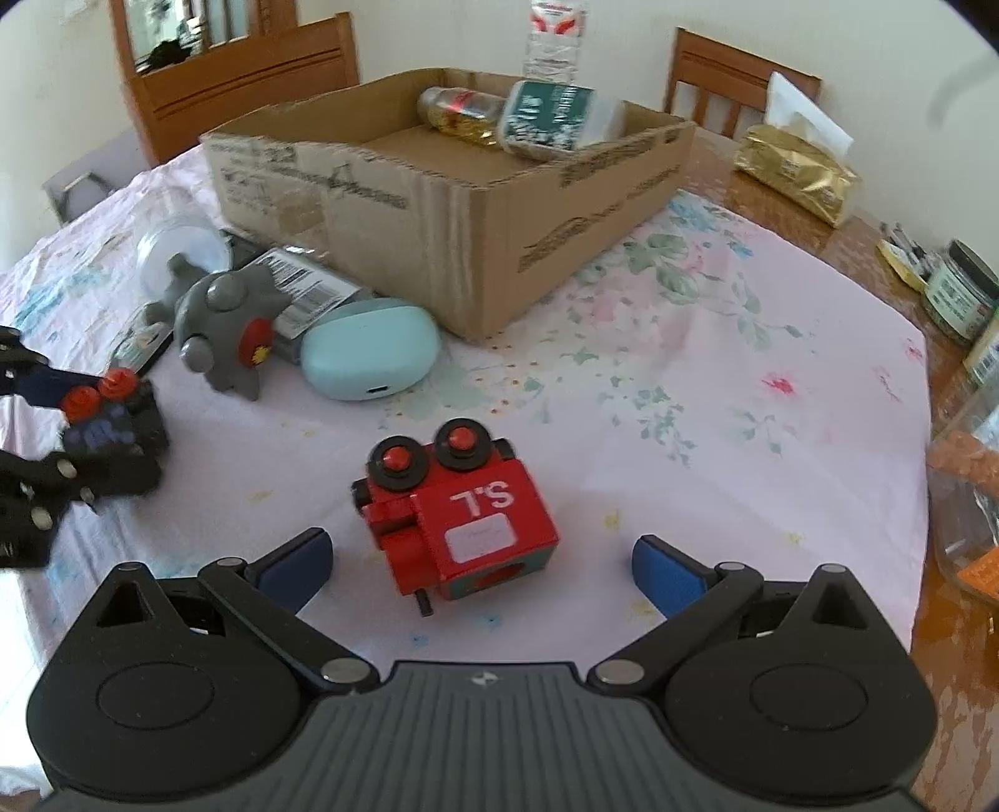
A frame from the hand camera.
the light blue case at (x=372, y=347) broader than 3 centimetres
Answer:
yep
Guess how far the light blue case at (x=372, y=347) is from the lens.
Answer:
about 17.8 centimetres
I'd like to know the distance between the red toy train at (x=466, y=509) and the light blue case at (x=372, y=347).
Answer:
about 8.3 centimetres
